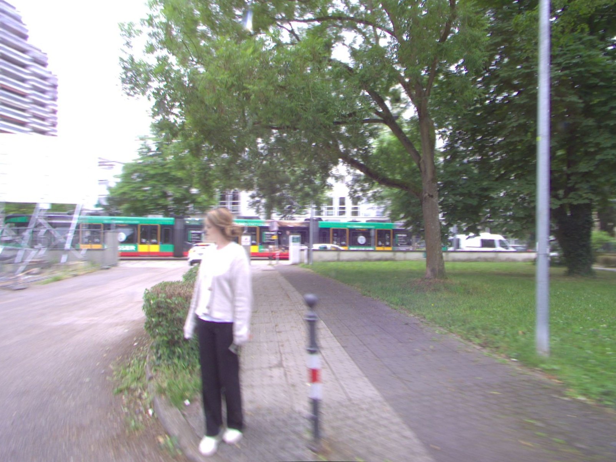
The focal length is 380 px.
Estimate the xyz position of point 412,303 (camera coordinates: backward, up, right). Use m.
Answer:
(-7.82, -1.45, 2.18)

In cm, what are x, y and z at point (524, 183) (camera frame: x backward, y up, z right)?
(-1303, 159, 760)

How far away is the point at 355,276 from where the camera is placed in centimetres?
1372

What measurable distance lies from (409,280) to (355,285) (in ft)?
5.35

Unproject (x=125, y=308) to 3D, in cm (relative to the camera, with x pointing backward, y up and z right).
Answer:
(-865, -169, -411)

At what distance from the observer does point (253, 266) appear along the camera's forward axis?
8.99ft

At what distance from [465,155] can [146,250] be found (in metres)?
24.9

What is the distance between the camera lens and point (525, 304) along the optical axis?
296 inches

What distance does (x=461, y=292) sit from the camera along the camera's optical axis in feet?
30.9

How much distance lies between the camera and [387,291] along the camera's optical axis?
9235 millimetres

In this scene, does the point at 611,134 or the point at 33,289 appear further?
the point at 33,289

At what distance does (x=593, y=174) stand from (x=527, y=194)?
1952 mm

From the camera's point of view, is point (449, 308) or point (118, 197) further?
point (118, 197)

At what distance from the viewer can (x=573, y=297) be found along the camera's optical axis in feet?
27.9

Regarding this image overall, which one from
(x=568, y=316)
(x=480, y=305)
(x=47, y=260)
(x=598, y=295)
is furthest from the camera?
(x=47, y=260)

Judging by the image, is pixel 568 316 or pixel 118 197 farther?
pixel 118 197

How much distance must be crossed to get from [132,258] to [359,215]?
35.2 m

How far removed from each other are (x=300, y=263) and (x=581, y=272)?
47.8 ft

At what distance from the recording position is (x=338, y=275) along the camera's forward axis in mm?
13715

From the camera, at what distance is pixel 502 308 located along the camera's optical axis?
278 inches

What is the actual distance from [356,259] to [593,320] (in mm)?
18443

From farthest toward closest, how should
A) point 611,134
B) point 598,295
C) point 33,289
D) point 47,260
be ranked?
1. point 47,260
2. point 33,289
3. point 611,134
4. point 598,295

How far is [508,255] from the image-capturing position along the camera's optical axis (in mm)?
26290
